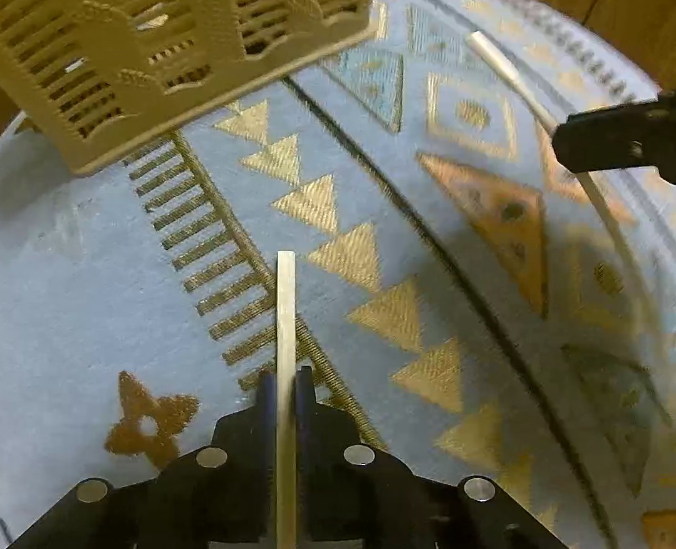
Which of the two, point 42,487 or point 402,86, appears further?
point 402,86

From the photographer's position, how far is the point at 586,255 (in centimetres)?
14.4

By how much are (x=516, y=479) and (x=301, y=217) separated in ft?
0.412

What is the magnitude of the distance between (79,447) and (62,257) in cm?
8.0

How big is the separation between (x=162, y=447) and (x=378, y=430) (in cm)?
7.3

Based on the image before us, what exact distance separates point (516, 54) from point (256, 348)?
21.8cm

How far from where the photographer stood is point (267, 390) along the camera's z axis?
0.110 metres

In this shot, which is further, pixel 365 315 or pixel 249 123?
pixel 249 123

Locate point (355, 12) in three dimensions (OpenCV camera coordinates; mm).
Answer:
(13, -132, 162)

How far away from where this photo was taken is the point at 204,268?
135mm

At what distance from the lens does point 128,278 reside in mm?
132

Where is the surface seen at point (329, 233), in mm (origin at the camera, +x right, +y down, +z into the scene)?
(-3, -15, 141)

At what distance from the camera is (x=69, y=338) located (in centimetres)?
12.3

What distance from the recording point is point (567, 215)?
0.150 metres

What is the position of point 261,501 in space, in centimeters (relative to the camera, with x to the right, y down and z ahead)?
(-1.5, 4.7, 6.8)

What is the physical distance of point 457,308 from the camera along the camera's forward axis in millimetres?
134

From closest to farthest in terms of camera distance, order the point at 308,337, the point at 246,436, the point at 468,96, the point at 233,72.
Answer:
1. the point at 246,436
2. the point at 308,337
3. the point at 233,72
4. the point at 468,96

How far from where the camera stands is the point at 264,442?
0.086 meters

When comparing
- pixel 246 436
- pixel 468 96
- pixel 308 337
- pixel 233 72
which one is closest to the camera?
pixel 246 436

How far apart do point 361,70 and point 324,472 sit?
17.3cm

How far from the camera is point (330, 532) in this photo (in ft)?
0.217

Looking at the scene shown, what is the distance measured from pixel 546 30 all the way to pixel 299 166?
217 mm
